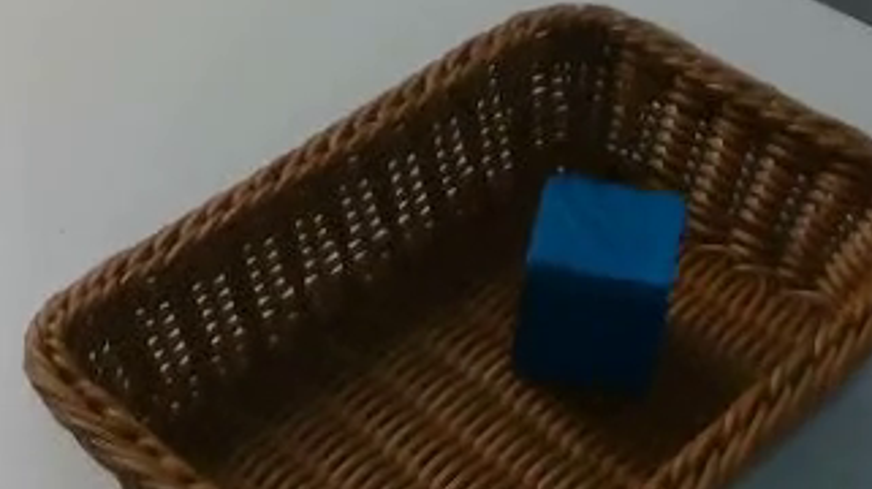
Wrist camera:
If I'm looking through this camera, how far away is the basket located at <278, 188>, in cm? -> 56.5 centimeters
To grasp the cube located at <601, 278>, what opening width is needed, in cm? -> 4.7 centimeters
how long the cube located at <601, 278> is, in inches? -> 2.8 inches
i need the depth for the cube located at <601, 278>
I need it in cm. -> 54.0 centimeters
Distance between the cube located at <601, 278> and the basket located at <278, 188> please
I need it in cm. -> 11.4 centimeters
